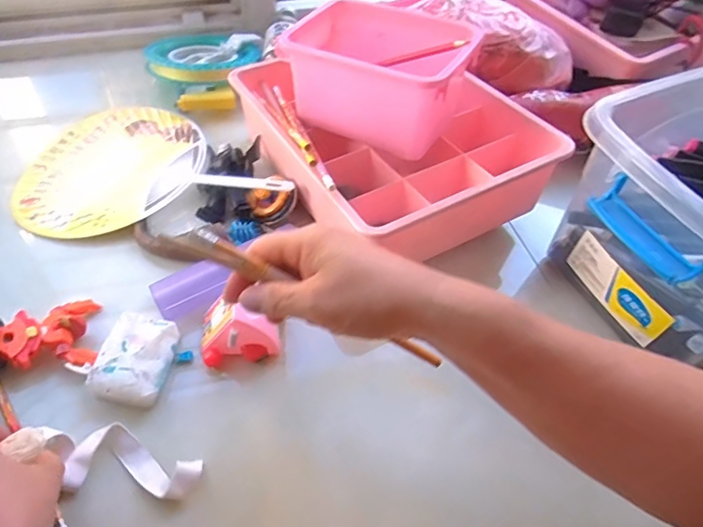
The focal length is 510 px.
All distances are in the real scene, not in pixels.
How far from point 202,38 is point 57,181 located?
1.009 feet

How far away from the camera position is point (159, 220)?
0.523 meters

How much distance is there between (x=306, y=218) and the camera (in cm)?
55.8

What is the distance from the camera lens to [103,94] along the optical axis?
0.792 metres

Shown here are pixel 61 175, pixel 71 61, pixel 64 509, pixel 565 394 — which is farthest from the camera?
pixel 71 61

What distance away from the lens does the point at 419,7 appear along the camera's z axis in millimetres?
687

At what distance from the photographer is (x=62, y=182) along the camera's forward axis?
1.841 ft

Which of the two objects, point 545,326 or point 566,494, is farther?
point 566,494

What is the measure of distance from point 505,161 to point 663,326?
22.3cm

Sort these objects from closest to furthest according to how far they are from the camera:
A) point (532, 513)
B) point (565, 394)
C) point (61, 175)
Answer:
point (565, 394), point (532, 513), point (61, 175)

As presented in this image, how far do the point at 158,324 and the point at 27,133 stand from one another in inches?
20.33

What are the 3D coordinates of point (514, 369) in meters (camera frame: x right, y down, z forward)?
(0.088, 0.057, 0.281)

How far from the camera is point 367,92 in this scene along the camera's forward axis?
0.475 m

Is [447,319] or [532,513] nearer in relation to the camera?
[447,319]

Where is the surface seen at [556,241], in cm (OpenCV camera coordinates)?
(20.6, -2.2, 53.5)

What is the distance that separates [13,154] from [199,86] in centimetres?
32.5

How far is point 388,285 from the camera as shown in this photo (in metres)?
0.284

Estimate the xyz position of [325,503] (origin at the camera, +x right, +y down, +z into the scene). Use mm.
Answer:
(-20, 179, 374)

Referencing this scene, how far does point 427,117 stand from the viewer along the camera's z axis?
469mm

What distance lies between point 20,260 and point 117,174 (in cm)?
30.8

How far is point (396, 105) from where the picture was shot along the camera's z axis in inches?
18.44

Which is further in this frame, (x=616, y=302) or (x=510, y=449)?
(x=616, y=302)

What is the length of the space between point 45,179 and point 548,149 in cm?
54.6
